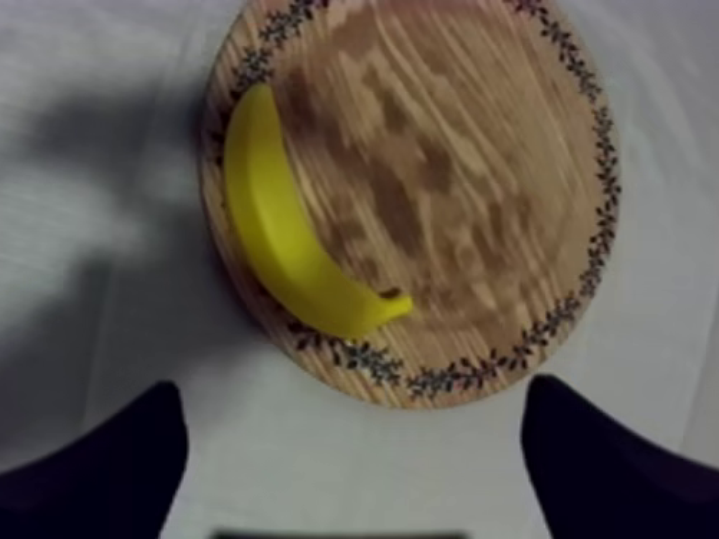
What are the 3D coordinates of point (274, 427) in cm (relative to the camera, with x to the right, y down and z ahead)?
(-4.8, 8.9, 30.2)

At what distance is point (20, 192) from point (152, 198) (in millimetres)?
69

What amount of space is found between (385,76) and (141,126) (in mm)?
140

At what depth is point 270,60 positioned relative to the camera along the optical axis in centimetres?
27.3

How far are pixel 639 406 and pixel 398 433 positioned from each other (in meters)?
0.244

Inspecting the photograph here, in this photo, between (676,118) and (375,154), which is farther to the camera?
(676,118)

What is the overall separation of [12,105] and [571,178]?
0.350m

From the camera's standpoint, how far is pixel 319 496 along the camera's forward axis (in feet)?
1.043

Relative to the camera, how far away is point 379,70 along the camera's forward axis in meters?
0.307

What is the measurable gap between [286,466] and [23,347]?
0.160 metres

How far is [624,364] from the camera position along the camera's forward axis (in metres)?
0.420

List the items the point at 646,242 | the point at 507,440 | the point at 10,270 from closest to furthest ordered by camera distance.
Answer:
the point at 10,270 → the point at 507,440 → the point at 646,242

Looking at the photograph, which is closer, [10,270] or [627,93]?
[10,270]

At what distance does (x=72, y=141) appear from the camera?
9.54 inches

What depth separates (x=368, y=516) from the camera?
13.12 inches

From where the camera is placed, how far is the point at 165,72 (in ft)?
0.846

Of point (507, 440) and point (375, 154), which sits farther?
point (507, 440)

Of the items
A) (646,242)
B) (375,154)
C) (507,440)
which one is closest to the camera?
(375,154)

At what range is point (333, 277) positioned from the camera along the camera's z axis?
0.267 m

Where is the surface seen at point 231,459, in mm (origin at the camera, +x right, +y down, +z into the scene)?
(-72, 106, 293)

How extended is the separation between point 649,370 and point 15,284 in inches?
18.68

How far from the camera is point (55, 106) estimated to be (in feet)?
0.776

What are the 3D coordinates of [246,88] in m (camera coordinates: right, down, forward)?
(-0.058, -0.092, 0.268)
